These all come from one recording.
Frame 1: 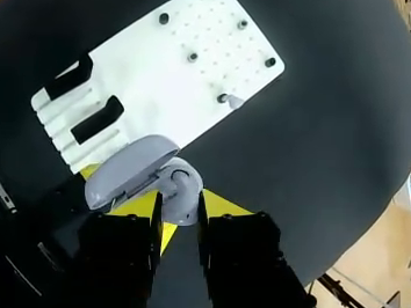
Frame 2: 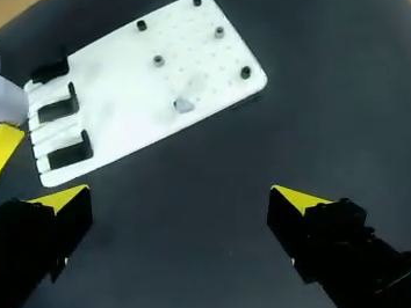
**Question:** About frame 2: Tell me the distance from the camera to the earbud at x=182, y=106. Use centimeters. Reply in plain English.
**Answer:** Maybe 22.9 cm.

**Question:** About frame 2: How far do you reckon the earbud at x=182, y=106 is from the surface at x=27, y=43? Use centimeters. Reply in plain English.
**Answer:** Roughly 30.7 cm.

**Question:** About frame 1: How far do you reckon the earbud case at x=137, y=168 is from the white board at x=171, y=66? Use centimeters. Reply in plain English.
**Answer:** About 20.8 cm, straight-line.

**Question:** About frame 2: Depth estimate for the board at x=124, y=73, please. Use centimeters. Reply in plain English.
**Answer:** Somewhere near 26.8 cm.

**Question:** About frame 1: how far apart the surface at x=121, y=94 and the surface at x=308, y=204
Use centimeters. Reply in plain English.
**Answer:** Roughly 29.8 cm in a straight line.

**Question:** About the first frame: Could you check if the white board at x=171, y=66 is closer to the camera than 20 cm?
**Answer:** nope

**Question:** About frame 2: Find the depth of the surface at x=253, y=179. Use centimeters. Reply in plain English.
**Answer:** I'd estimate 25.1 cm.

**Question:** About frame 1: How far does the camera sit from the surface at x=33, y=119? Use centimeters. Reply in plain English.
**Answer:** The depth is 25.4 cm.

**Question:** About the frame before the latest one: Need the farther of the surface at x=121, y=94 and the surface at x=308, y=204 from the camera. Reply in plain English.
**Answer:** The surface at x=308, y=204 is further.

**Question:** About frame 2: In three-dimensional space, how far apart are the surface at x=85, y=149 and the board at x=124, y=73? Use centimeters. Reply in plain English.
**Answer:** Somewhere around 10.2 cm.

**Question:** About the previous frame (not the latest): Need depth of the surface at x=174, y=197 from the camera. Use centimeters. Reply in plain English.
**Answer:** Around 12.3 cm.

